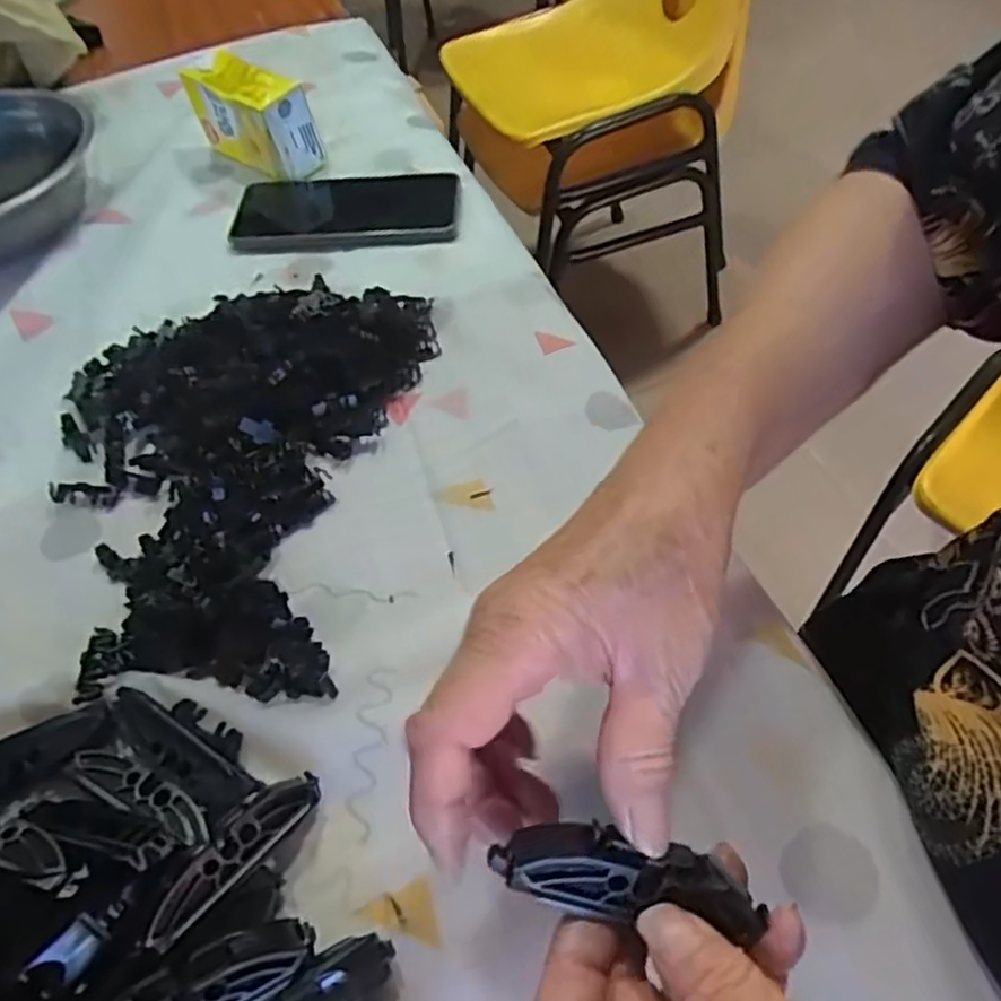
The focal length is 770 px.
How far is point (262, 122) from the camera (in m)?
0.587
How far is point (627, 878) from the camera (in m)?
0.217
